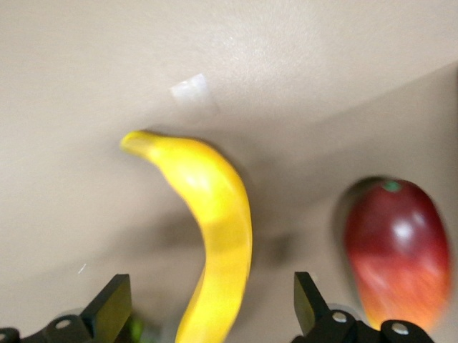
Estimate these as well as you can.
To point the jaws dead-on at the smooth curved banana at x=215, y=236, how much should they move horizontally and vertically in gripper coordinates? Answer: right: 0.1 cm, then up: 2.2 cm
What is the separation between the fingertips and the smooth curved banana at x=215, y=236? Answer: around 2.5 cm
